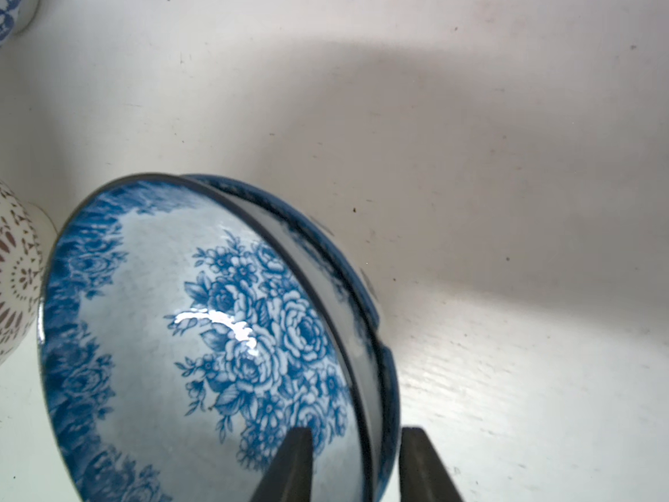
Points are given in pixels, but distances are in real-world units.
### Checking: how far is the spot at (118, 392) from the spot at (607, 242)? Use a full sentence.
From the spot at (118, 392) to the spot at (607, 242) it is 17 cm.

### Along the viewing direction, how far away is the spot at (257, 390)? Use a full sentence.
In camera coordinates, the spot at (257, 390) has a depth of 15 cm.

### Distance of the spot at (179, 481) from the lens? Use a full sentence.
The spot at (179, 481) has a depth from the camera of 14 cm.

